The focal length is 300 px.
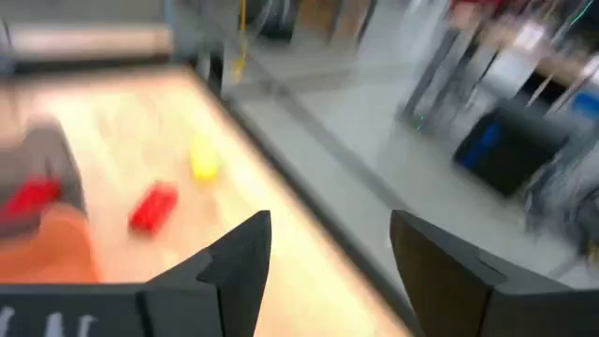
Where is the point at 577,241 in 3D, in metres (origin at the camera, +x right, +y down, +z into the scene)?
(1.755, 0.456, 1.906)

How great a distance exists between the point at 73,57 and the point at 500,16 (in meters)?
2.703

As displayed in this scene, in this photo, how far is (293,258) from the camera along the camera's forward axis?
1.275 ft

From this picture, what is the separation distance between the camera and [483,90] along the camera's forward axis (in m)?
2.111

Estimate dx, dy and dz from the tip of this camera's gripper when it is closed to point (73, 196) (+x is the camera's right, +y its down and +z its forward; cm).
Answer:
(-23.1, 0.7, 18.2)

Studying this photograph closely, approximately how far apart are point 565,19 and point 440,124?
1.085m

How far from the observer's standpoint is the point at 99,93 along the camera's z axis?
52.7 cm

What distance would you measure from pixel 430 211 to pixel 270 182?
1.568 meters

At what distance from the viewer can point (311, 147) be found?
198.1 centimetres

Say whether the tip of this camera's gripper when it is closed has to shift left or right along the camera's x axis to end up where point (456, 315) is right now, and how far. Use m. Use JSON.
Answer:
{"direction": "right", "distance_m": 0.025}

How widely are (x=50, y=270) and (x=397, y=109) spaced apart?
268.0 cm

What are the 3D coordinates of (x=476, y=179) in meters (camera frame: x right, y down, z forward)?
(1.239, 0.064, 2.119)

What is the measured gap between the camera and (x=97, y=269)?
24.9 centimetres

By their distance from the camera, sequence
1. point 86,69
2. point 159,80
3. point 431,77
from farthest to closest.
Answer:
1. point 431,77
2. point 159,80
3. point 86,69

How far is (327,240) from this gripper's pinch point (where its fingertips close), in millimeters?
325

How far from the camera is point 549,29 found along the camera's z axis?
7.245 feet

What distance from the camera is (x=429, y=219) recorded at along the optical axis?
68.59 inches

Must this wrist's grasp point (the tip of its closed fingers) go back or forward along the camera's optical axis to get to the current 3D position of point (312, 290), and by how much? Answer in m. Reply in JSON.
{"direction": "forward", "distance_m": 0.255}

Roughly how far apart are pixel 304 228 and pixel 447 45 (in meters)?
2.335

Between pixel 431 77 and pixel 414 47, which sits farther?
pixel 414 47

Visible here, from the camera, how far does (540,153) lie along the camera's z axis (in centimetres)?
177.8

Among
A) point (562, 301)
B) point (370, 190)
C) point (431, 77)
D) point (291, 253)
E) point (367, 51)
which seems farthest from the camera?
point (367, 51)

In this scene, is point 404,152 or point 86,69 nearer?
point 86,69

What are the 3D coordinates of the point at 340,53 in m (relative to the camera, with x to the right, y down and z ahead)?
(0.431, -1.273, 3.309)

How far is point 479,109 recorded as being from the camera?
8.393 feet

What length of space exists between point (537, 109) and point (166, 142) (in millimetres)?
2229

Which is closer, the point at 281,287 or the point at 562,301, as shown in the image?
the point at 562,301
